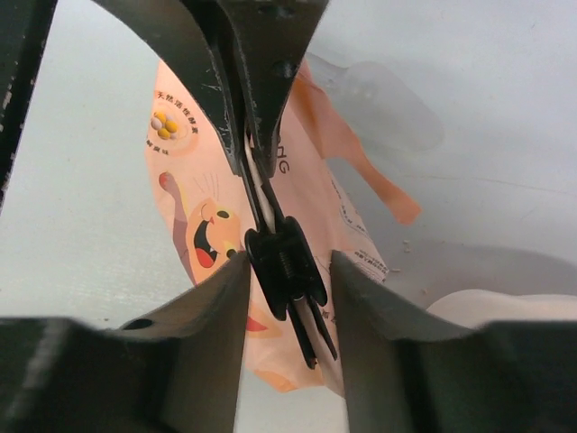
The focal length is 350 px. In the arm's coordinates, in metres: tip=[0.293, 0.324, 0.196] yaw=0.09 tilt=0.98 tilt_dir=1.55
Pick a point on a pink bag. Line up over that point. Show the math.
Pink bag: at (201, 198)
Spot straight below the gripper: (286, 253)
Offset right in the picture ≈ -0.042 m
Offset up in the picture ≈ 0.032 m
Picture right, in the arm's axes = (cos(yaw), sin(yaw)) = (cos(0.09), sin(0.09)) = (0.996, 0.090)
Picture up, in the arm's axes = (-sin(yaw), cos(yaw)) = (-0.090, 0.996)
Move = offset right × picture right + offset up × picture up = -0.042 × (0.996, 0.090) + 0.032 × (-0.090, 0.996) = (-0.045, 0.028) m
Goal = tip + move = (0.293, 0.324) + (-0.045, 0.028) = (0.248, 0.352) m
Length of the move = √((-0.045)² + 0.028²) = 0.053 m
Lined up before moving (within 0.02 m)? 0.053 ≥ 0.02, so no
